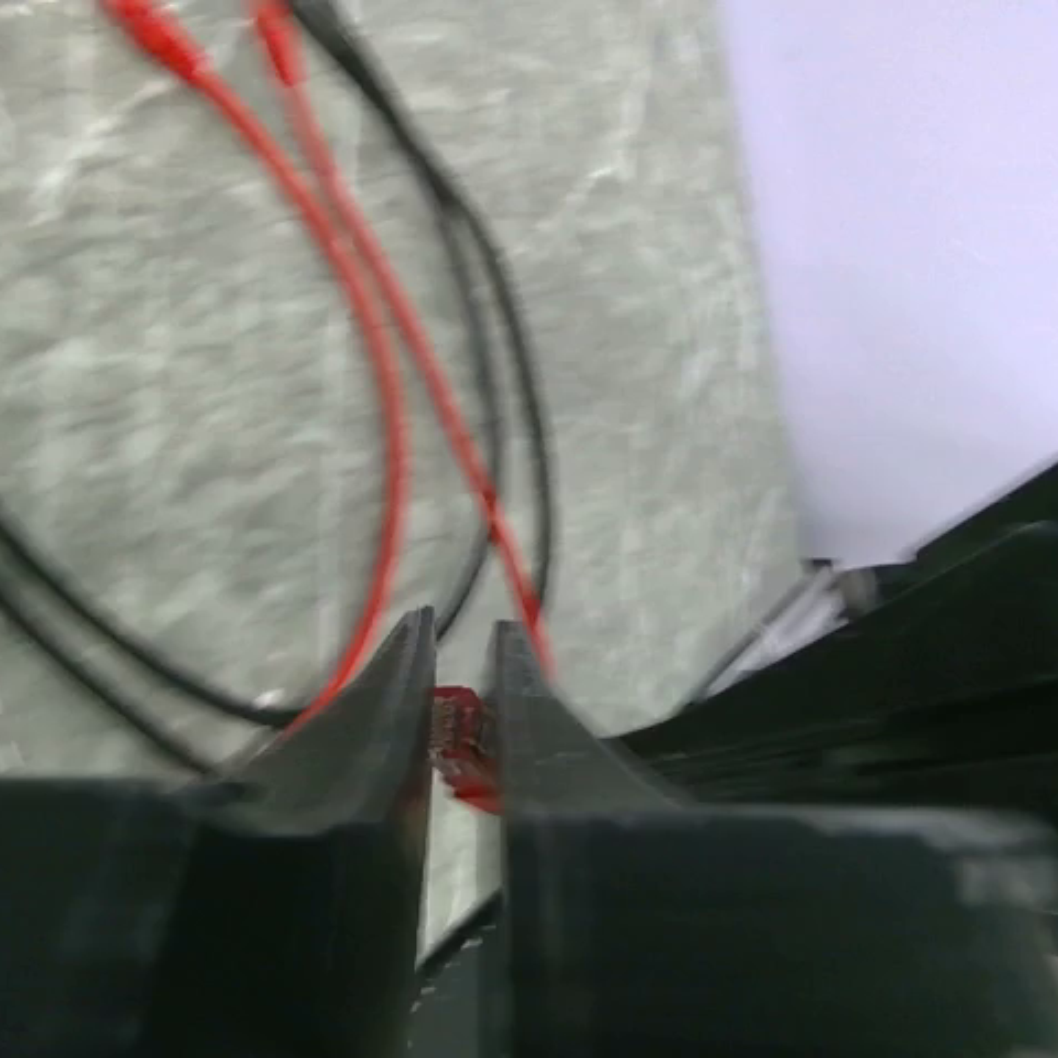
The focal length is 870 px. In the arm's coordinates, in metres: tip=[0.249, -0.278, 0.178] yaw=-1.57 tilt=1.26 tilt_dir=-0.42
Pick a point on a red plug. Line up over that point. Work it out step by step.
Red plug: pixel (155, 31)
Where the gripper would land: (51, 648)
Gap right in the image ~ 0.007 m
Gap up in the image ~ 0.199 m
Image right, in the arm's axes = (cos(yaw), sin(yaw)) = (cos(-1.57), sin(-1.57)) = (0.001, -1.000)
Image up, in the arm's axes = (-sin(yaw), cos(yaw)) = (1.000, 0.001)
Move = gap right * image right + gap up * image up = 0.007 * (0.001, -1.000) + 0.199 * (1.000, 0.001) = (0.199, -0.007) m
New position = tip + move = (0.249, -0.278) + (0.199, -0.007) = (0.448, -0.285) m
Length of the move = sqrt(0.199**2 + (-0.007)**2) = 0.199 m
Already lined up (within 0.02 m)? 0.199 >= 0.02, so no
